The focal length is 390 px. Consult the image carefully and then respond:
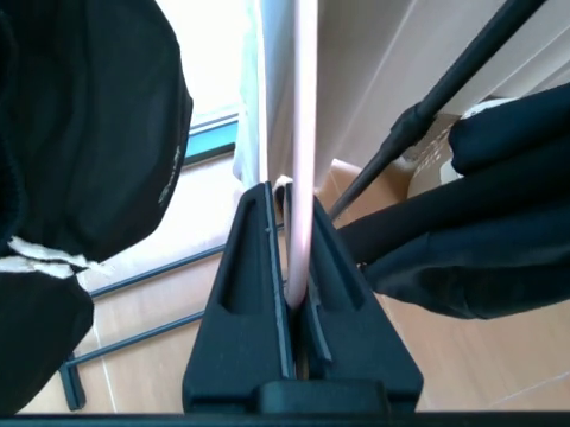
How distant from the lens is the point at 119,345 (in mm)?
1047

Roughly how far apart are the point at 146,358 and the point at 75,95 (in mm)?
962

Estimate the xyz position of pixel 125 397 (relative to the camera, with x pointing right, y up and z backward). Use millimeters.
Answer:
(-443, -513, -1027)

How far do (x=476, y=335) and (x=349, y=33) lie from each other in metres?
0.984

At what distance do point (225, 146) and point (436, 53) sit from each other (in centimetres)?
71.3

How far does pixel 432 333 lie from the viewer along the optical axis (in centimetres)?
116.1

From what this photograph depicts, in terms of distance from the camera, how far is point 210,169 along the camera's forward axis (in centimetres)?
124.6

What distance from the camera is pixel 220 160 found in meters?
1.257

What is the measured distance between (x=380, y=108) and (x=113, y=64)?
0.625m

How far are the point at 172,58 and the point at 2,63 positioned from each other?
193 mm

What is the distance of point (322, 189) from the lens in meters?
1.239

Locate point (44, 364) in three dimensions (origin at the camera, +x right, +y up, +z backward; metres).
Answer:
(-0.272, -0.172, -0.410)

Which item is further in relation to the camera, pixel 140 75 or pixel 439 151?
pixel 439 151

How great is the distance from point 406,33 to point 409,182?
74.8 cm

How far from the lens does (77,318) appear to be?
0.480m

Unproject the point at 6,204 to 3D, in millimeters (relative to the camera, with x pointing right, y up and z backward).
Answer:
(-154, 5, -199)

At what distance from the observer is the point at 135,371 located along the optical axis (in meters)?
1.050

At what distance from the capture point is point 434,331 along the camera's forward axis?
3.819 ft

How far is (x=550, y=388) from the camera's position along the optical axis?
1.144 metres

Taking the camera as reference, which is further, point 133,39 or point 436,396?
point 436,396
